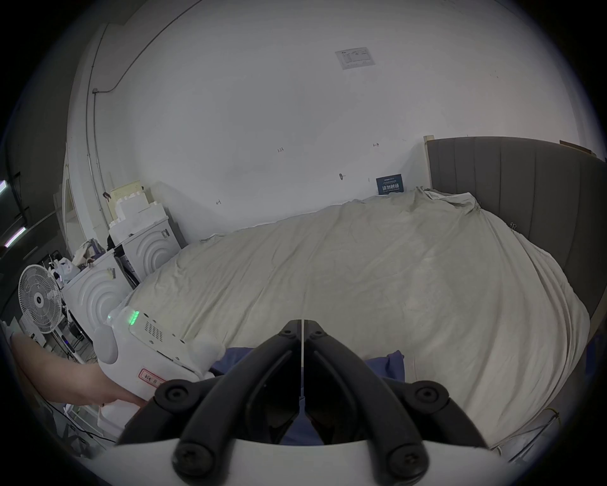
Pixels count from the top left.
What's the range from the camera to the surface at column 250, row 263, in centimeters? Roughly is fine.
Estimated at 70 cm.
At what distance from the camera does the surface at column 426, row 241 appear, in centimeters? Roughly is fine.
46 cm.
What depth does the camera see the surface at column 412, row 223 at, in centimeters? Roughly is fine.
Maybe 58 cm.
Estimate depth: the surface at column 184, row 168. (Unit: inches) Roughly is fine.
Its depth is about 49 in.
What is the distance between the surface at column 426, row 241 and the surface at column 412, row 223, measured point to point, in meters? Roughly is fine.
roughly 0.14 m
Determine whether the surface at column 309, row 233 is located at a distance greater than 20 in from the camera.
Yep
